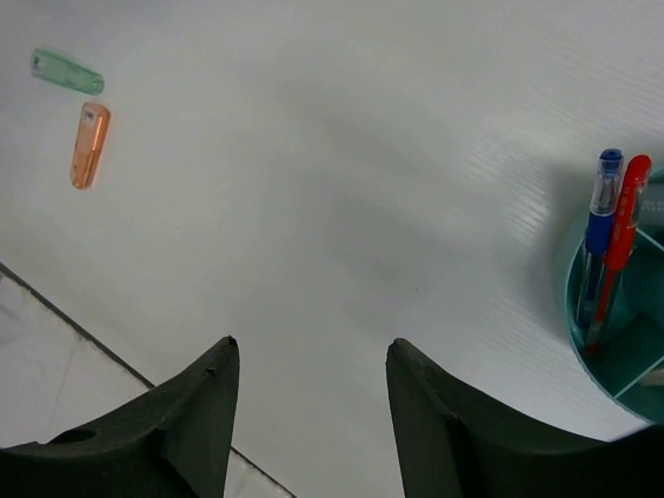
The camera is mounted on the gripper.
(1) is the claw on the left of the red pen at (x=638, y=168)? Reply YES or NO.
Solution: YES
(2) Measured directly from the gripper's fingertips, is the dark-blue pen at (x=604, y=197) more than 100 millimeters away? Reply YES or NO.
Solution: YES
